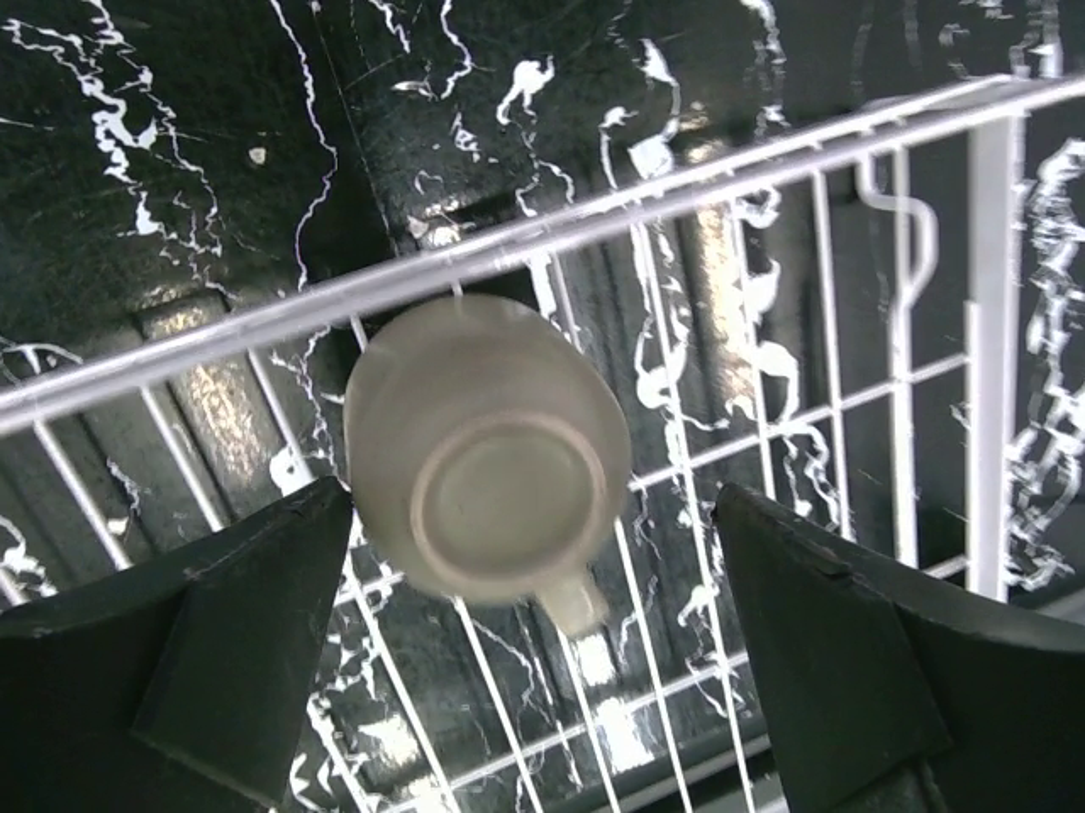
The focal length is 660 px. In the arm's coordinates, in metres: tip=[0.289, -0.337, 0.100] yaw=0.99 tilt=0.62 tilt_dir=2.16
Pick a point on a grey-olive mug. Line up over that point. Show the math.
Grey-olive mug: pixel (489, 449)
Going straight down, the gripper lands at: (536, 498)
Gap right in the image ≈ -0.013 m
Gap up in the image ≈ 0.019 m
Image right, in the arm's axes = (cos(yaw), sin(yaw)) = (cos(0.99), sin(0.99)) = (0.549, 0.836)
Image up, in the arm's axes = (-sin(yaw), cos(yaw)) = (-0.836, 0.549)
Move = gap right · image right + gap up · image up = -0.013 · (0.549, 0.836) + 0.019 · (-0.836, 0.549) = (-0.023, 0.000) m
New position = tip + move = (0.289, -0.337) + (-0.023, 0.000) = (0.266, -0.337) m
Length of the move = √((-0.023)² + 0.000²) = 0.023 m
Lined up already (within 0.02 m)? 0.023 ≥ 0.02, so no
